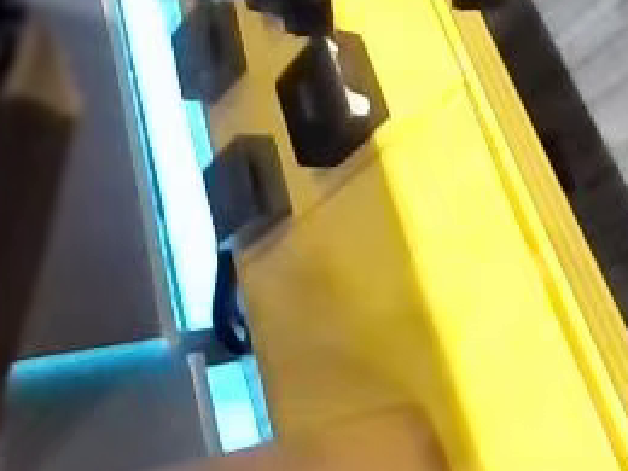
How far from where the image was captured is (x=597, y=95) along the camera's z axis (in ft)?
2.66

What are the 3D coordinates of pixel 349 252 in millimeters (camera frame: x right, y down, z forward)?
(40, 18, 814)

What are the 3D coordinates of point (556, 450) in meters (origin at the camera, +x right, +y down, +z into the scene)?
(0.189, 0.164, 0.608)

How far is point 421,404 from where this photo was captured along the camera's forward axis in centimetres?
72.8

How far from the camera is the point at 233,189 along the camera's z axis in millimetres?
942

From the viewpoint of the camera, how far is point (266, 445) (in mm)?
624

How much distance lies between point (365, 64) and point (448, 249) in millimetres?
210

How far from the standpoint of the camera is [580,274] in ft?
2.03

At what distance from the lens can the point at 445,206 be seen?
689 millimetres

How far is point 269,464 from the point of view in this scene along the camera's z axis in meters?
0.62

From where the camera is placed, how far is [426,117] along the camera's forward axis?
700 mm

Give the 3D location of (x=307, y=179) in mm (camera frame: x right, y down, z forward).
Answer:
(-5, -67, 877)

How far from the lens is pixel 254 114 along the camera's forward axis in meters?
0.94

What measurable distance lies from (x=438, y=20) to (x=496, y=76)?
7.9cm
